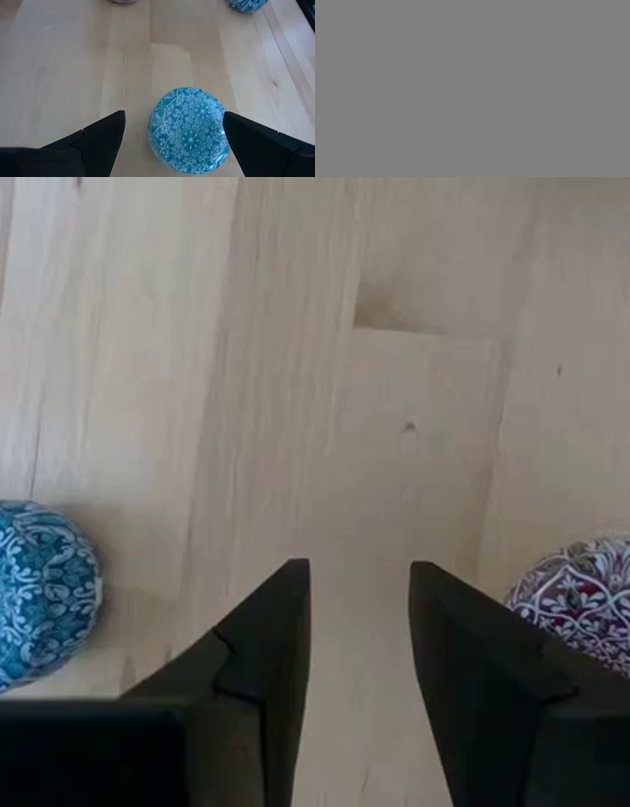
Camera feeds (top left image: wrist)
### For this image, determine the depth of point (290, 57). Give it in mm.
244 mm

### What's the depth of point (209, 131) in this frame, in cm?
12.2 cm

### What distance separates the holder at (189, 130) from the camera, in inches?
4.7 in

